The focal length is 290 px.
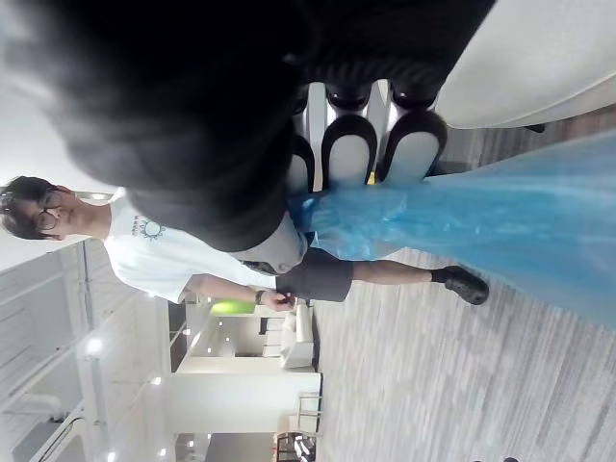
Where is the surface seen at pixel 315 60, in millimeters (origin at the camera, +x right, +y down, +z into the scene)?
(3, -38, 61)

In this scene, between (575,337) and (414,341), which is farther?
(414,341)

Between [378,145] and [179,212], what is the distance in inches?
3.08

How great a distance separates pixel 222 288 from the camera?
3.854 ft

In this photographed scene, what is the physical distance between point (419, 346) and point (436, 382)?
190mm

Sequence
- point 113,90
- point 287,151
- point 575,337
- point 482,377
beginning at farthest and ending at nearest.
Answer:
point 482,377
point 575,337
point 287,151
point 113,90

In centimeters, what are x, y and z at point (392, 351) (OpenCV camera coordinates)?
(55.0, 66.6, 174.1)

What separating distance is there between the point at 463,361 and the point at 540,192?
4.066 feet

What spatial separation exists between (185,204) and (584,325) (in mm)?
961

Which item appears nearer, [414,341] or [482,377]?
[482,377]

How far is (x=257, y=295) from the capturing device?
118.8 centimetres

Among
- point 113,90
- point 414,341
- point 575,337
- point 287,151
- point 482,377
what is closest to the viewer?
point 113,90

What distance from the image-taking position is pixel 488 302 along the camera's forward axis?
3.285 feet

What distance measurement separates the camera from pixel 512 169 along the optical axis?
11.1 cm

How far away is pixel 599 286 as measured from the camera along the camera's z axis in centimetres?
9.2

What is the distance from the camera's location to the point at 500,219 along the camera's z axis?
0.104 m

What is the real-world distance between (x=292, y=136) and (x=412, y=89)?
0.126 ft

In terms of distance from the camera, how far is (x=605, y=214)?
9.3 centimetres

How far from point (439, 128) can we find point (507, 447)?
119.5 cm

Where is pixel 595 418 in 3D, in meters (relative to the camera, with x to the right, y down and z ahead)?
(0.675, 0.407, 0.639)

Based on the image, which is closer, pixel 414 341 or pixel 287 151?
pixel 287 151

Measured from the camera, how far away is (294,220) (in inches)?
4.55

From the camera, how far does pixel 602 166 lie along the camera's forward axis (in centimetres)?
9.8
